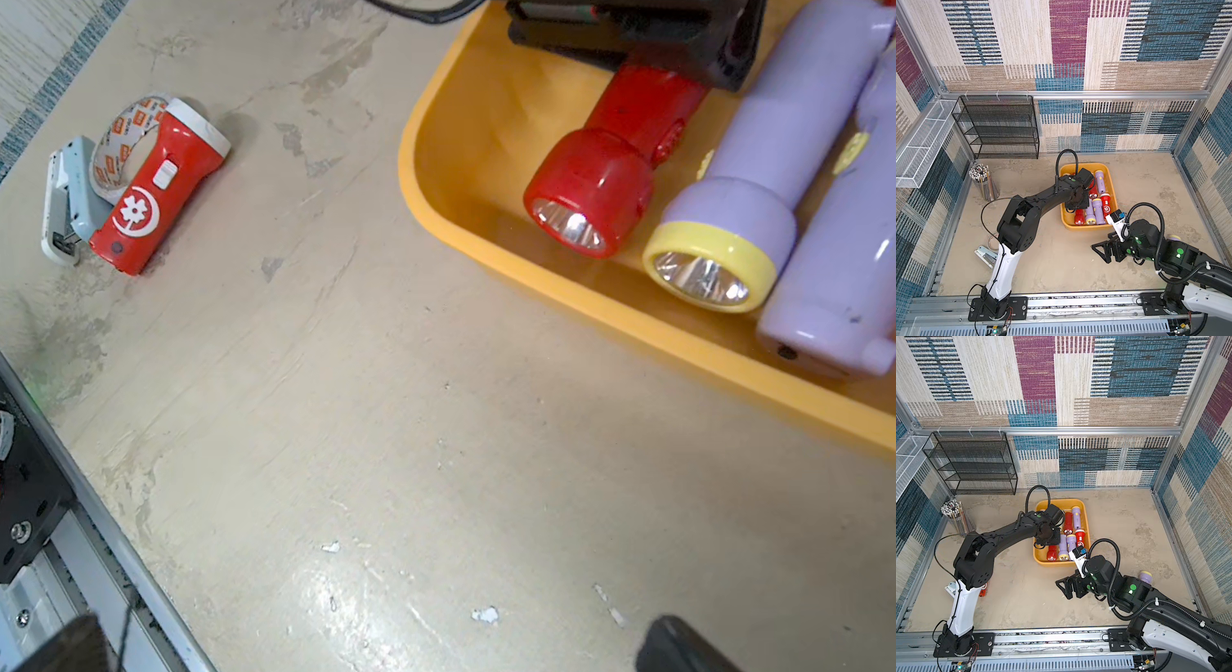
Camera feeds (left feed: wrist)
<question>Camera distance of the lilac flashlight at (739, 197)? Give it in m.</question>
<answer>The depth is 0.231 m.</answer>
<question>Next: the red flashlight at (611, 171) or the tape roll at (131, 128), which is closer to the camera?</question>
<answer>That's the red flashlight.</answer>
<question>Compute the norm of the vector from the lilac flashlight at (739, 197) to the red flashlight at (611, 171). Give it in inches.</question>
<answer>Roughly 1.9 in in a straight line.</answer>
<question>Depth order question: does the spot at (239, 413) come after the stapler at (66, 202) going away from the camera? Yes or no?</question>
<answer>no</answer>
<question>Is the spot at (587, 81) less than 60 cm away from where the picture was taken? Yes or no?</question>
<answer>yes</answer>
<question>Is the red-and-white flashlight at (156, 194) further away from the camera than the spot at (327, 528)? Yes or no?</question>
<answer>yes</answer>
